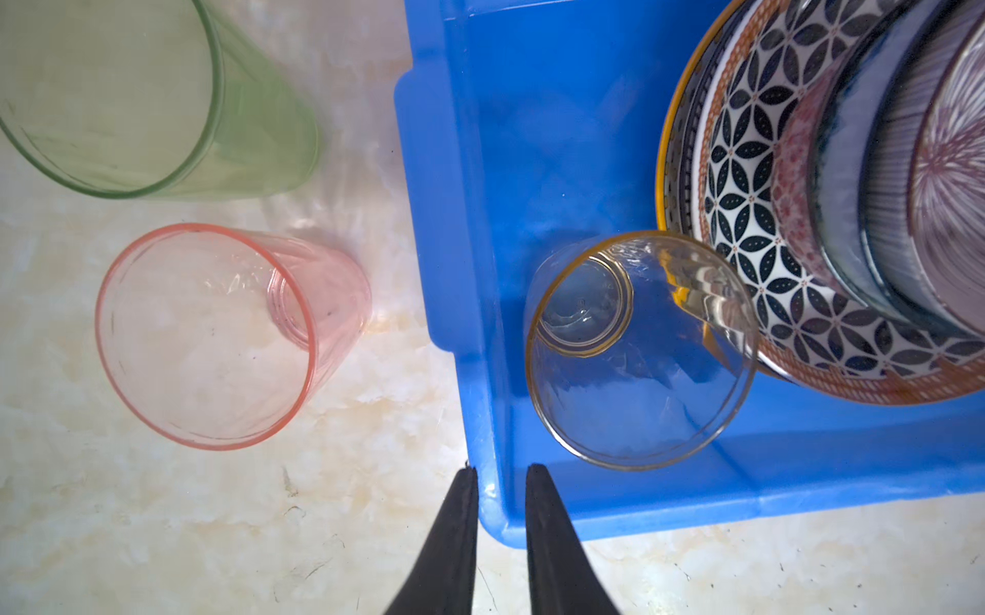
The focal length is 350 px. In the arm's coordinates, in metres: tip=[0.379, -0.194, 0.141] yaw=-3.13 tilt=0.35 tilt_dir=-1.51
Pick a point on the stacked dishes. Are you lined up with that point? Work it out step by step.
Stacked dishes: at (772, 277)
Where the gripper would land: (496, 428)
Gap right in the picture: about 0.149 m
Gap up in the picture: about 0.048 m
Picture right, in the arm's axes = (cos(yaw), sin(yaw)) = (cos(-3.13), sin(-3.13)) = (-1.000, -0.012)
Picture up, in the arm's axes = (-sin(yaw), cos(yaw)) = (0.012, -1.000)
Move = gap right * picture right + gap up * picture up = 0.149 * (-1.000, -0.012) + 0.048 * (0.012, -1.000) = (-0.148, -0.050) m
Goal = tip + move = (0.379, -0.194) + (-0.148, -0.050) = (0.231, -0.244) m
Distance to move = sqrt((-0.148)^2 + (-0.050)^2) = 0.156 m
Lined up (within 0.02 m)? 0.156 >= 0.02, so no
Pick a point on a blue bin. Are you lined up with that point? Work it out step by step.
Blue bin: at (532, 134)
Where the gripper would land: (496, 428)
Gap right in the picture: about 0.021 m
Gap up in the picture: about 0.125 m
Picture right, in the arm's axes = (cos(yaw), sin(yaw)) = (cos(-3.13), sin(-3.13)) = (-1.000, -0.012)
Picture up, in the arm's axes = (-sin(yaw), cos(yaw)) = (0.012, -1.000)
Move = gap right * picture right + gap up * picture up = 0.021 * (-1.000, -0.012) + 0.125 * (0.012, -1.000) = (-0.019, -0.125) m
Goal = tip + move = (0.379, -0.194) + (-0.019, -0.125) = (0.360, -0.319) m
Distance to move = sqrt((-0.019)^2 + (-0.125)^2) = 0.126 m
Lined up (within 0.02 m)? 0.126 >= 0.02, so no
